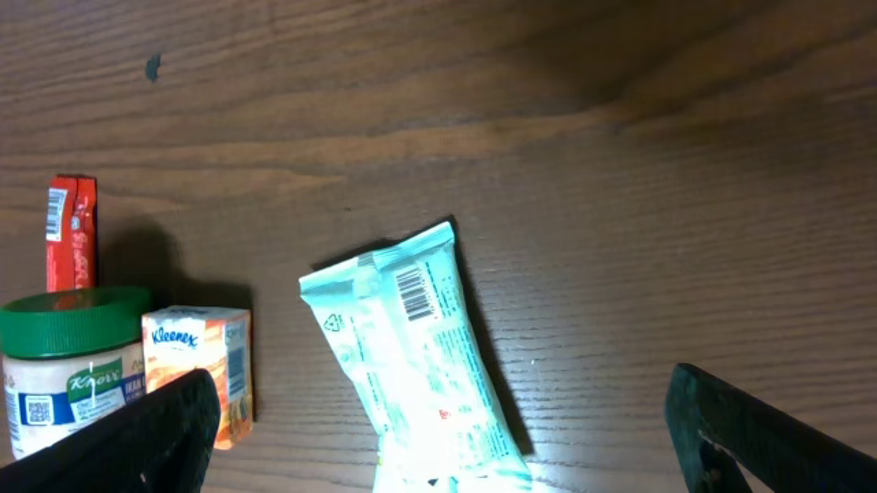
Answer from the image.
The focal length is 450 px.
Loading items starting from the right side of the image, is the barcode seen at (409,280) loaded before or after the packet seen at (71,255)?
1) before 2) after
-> 1
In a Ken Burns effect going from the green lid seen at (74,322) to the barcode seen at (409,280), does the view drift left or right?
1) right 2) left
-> 1
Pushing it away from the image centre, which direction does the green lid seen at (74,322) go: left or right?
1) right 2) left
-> 2
